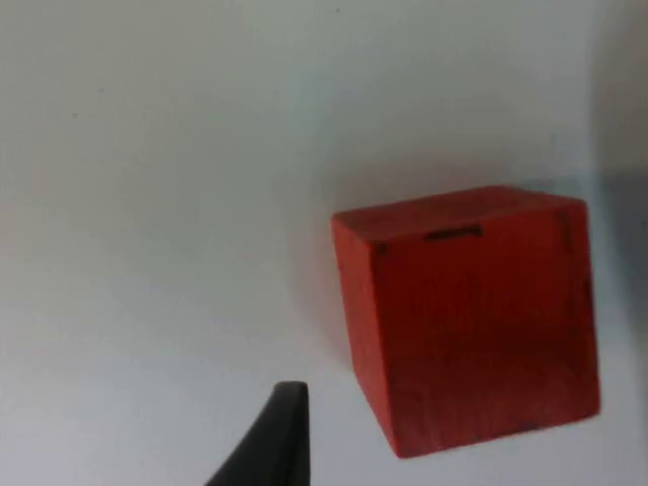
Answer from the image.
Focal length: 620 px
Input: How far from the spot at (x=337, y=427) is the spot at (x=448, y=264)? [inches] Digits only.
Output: 3.1
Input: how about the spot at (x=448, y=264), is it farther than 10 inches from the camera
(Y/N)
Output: N
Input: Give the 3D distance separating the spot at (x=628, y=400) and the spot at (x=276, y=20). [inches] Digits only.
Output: 6.2
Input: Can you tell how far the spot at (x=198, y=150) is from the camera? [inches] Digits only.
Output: 6.7
